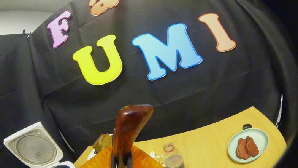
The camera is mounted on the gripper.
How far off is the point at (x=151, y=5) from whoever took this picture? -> 64.3 cm
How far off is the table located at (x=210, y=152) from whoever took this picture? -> 39.7 cm
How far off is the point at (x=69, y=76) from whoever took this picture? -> 74.0 cm
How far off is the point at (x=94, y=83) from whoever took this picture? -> 73.9 cm
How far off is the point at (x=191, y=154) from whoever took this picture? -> 43.5 cm
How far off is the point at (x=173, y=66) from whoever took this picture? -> 68.7 cm
